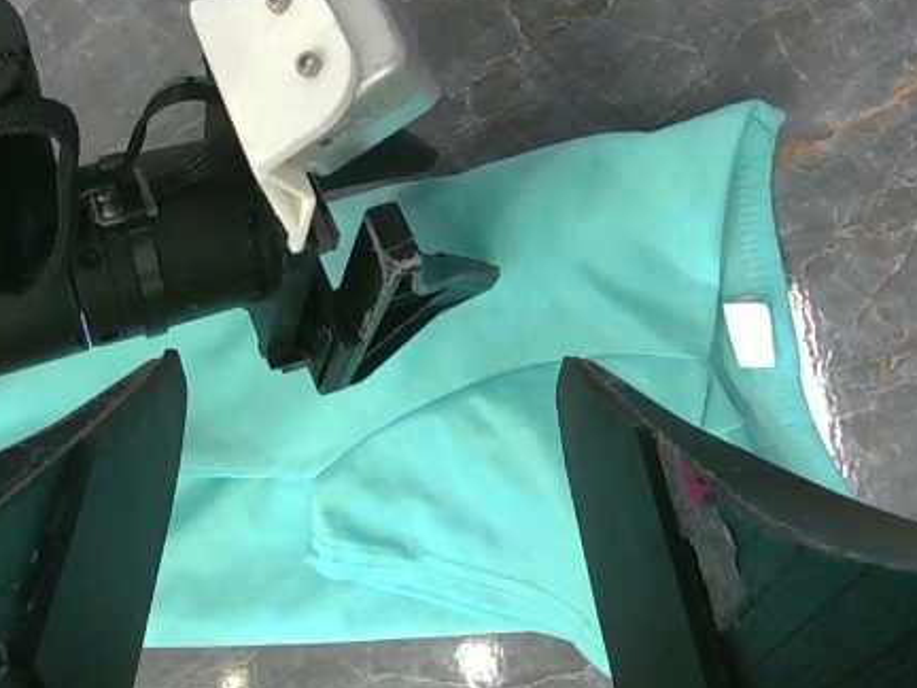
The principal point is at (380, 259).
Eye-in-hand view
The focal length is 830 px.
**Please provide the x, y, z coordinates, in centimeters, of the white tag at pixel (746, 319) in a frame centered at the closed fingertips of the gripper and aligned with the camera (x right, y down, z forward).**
(14.5, 0.3, 17.4)

